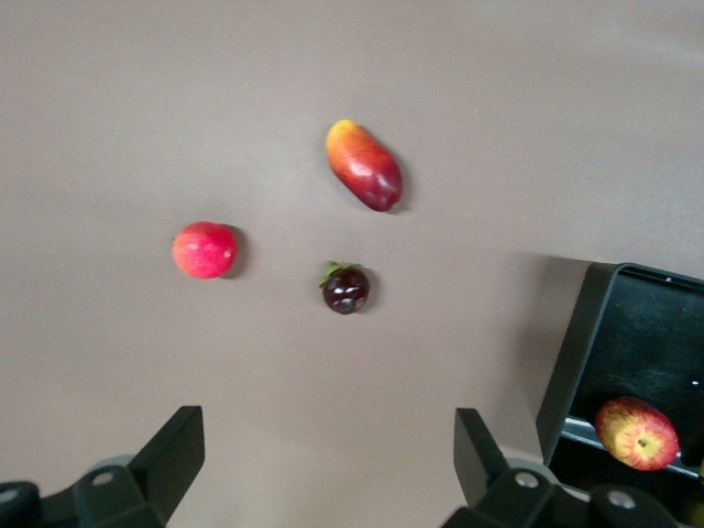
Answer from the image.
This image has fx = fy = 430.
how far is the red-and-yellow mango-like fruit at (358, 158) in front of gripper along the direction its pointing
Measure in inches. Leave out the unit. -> 13.5
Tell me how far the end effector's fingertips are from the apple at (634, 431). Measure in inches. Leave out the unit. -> 17.2
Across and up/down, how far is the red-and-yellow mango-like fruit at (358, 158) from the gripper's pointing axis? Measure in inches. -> right by 0.5, up by 6.3
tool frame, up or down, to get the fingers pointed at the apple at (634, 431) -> down
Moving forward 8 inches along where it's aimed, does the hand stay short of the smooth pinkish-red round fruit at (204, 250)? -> Yes
